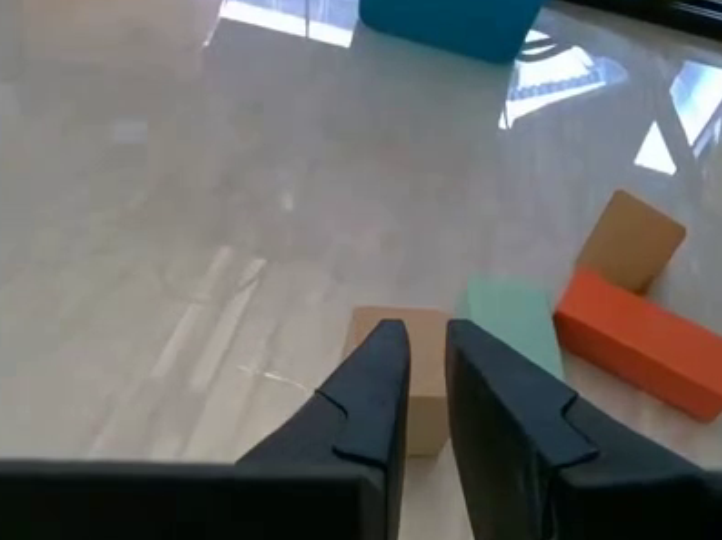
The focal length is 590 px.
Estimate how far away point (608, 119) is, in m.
0.351
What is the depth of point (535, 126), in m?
0.329
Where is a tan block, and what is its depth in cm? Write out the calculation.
Pixel: (635, 237)
Endpoints: (597, 225), (666, 265)
Span in pixels = √((666 − 597)² + (265 − 225)²) = 80 px
True span ≈ 2.8 cm
Depth = focal length × true span ÷ span in pixels = 590 × 2.8 ÷ 80 = 20.6 cm
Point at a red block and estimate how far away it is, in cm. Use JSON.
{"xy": [644, 344], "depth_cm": 19.5}
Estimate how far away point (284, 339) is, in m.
0.191
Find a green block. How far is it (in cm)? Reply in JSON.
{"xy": [506, 304], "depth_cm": 19.7}
